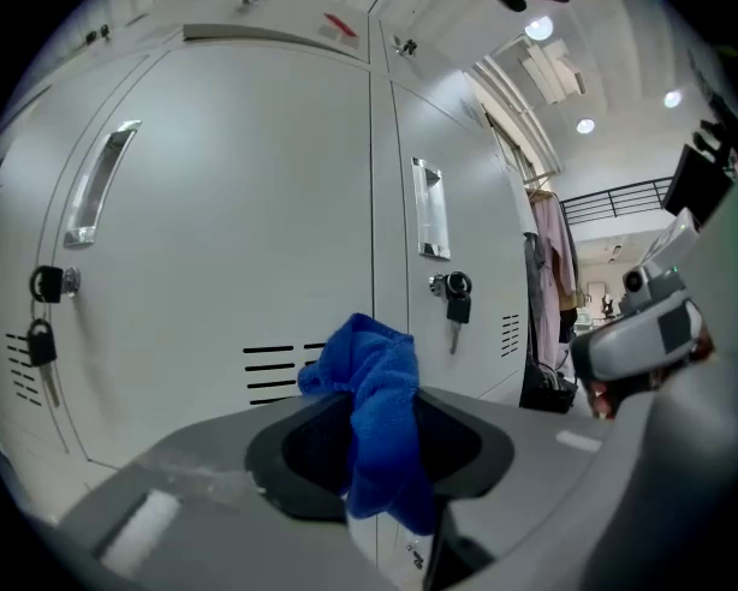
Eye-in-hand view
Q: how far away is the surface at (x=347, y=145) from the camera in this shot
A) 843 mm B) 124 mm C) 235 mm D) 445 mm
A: B
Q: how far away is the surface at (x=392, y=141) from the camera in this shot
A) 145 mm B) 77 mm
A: A
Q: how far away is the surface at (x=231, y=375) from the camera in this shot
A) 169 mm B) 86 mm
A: B
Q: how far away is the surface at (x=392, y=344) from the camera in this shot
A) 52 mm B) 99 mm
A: B
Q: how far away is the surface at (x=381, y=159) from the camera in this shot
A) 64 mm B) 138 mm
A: B
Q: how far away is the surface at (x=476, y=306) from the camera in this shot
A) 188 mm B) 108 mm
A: A
